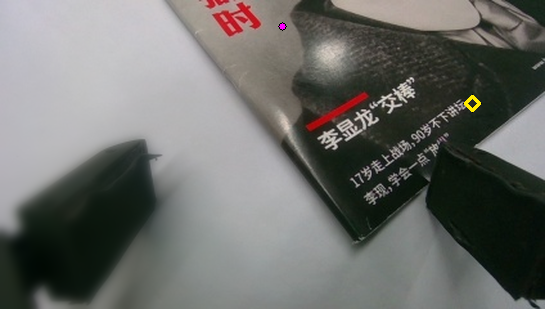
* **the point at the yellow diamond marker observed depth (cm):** 11.3
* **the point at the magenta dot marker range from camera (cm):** 12.7
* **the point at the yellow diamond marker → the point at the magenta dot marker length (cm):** 8.7
